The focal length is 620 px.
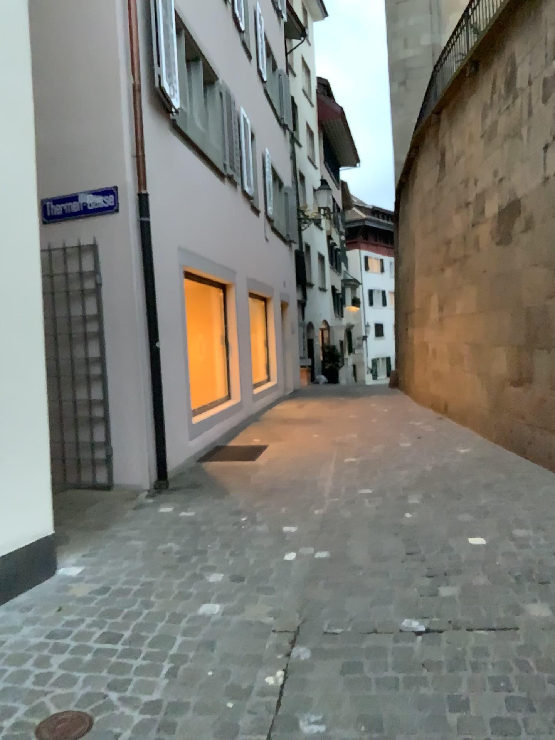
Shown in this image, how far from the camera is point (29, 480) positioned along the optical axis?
3.20 meters

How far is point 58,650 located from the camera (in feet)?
8.40

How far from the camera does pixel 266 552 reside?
3662 mm

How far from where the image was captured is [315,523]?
4.16 metres

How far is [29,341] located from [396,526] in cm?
247

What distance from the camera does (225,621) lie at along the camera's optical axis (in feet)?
9.25

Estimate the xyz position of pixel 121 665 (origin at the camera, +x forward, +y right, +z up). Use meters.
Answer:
(2.46, -0.62, -1.20)

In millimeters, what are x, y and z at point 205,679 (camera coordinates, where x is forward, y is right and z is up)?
(2373, -272, -1215)

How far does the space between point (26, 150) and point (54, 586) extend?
7.40 feet

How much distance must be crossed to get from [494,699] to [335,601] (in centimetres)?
96

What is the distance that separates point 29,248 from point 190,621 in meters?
2.01

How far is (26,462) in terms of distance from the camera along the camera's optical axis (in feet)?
10.5

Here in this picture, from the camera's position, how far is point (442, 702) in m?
2.14

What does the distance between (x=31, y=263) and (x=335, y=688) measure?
2.45 m

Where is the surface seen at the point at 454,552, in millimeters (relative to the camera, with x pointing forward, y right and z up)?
(3451, 989, -1059)

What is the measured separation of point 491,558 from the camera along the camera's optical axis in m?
3.32

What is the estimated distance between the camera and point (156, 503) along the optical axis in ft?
15.6
